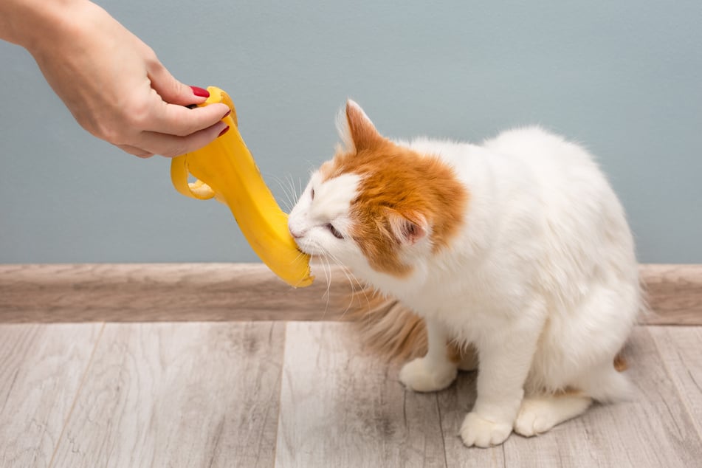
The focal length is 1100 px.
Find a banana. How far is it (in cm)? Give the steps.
Pixel: (243, 195)
Endpoints: (203, 104), (303, 286)
Size in the image = sqrt((303 - 203)**2 + (286 - 104)**2) = 208 px
True size ~ 17.0 cm
Distance from the camera = focal length * true size / size in the image = 1100 * 17.0 / 208 = 89.9 cm
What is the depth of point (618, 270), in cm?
99.1
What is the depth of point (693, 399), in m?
1.049
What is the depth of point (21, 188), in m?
1.106
